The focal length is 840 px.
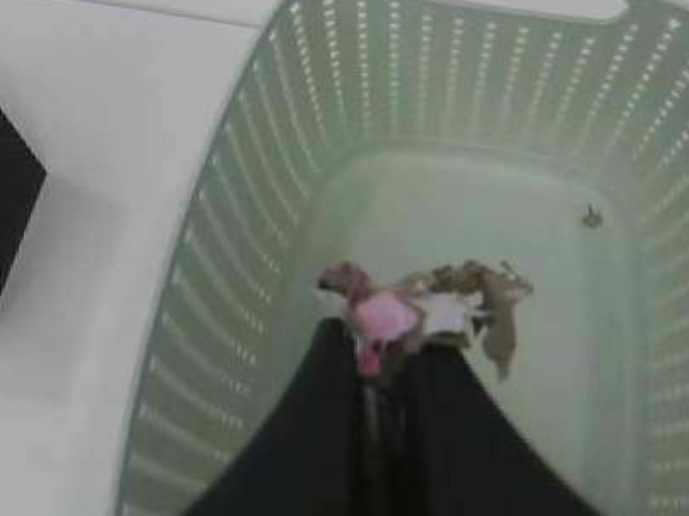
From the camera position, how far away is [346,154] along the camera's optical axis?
12.69 inches

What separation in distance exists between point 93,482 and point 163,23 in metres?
0.19

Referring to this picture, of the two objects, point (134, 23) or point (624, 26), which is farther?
point (134, 23)

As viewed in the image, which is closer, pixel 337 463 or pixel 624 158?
pixel 337 463

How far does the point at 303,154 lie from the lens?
30.2 cm

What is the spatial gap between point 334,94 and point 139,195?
8.8 centimetres

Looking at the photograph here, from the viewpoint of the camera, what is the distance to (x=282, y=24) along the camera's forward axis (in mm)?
250

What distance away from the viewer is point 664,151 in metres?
0.28

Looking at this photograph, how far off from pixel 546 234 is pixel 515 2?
0.11 meters

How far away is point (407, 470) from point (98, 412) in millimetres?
214

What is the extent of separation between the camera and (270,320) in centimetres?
29.8

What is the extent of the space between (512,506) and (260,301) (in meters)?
0.22

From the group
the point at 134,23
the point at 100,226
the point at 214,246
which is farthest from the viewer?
the point at 134,23

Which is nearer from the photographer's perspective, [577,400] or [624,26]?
[624,26]

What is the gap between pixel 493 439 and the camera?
0.09m

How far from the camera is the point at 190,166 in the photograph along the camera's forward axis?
13.08 inches

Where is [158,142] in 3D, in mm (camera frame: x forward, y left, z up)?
(336, 74, 46)

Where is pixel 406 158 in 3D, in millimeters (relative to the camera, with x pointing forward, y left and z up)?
(327, -24, 39)

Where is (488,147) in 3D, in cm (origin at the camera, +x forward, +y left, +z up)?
(32.1, -5.6, 4.3)

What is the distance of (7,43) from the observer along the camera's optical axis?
358 mm

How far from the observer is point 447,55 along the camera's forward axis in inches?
11.12

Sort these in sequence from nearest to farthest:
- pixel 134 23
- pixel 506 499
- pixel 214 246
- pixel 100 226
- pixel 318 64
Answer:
pixel 506 499, pixel 214 246, pixel 318 64, pixel 100 226, pixel 134 23

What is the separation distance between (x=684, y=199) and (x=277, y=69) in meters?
0.14
